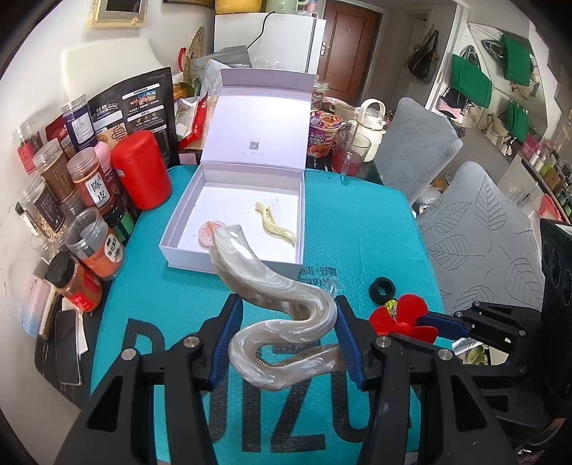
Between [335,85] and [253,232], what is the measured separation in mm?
3953

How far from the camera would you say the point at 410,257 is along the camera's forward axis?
0.406 meters

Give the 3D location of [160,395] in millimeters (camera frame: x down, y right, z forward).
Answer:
(215, -174, 216)

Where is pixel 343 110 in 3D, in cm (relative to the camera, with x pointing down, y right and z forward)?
(-51.3, 22.9, 72.5)

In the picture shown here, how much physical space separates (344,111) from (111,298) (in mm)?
921

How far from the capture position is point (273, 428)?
8.41 inches

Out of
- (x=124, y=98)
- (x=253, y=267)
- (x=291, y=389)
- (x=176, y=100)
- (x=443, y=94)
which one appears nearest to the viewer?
(x=253, y=267)

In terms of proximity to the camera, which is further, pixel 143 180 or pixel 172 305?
pixel 143 180

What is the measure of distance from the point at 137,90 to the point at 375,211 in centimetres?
59.8

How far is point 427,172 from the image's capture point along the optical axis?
2.019ft

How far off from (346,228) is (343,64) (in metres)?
3.860

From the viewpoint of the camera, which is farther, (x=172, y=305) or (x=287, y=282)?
(x=172, y=305)

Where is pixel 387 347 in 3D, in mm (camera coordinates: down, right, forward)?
(41, 40, 72)

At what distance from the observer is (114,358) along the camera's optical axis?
0.230 m

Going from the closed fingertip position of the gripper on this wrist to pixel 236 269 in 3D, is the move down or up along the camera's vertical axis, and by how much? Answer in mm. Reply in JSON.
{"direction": "up", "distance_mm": 21}

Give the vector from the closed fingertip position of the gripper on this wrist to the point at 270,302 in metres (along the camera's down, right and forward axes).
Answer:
(-0.004, -0.007, -0.020)

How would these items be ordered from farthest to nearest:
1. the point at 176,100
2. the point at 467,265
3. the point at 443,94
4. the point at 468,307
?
the point at 443,94
the point at 176,100
the point at 467,265
the point at 468,307

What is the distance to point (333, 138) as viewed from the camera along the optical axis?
0.549 meters

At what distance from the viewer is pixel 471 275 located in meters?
0.380

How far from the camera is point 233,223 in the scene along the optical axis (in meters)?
0.408

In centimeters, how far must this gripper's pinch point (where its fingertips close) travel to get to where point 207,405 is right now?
23.1

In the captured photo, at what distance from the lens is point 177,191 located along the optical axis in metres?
0.448

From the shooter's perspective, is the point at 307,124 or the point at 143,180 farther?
the point at 307,124

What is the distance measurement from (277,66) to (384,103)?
2.729m

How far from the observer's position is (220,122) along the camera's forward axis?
0.427 meters

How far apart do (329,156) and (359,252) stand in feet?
1.131

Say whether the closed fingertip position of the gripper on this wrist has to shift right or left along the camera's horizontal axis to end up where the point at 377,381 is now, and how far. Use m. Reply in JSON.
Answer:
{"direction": "right", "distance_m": 0.034}
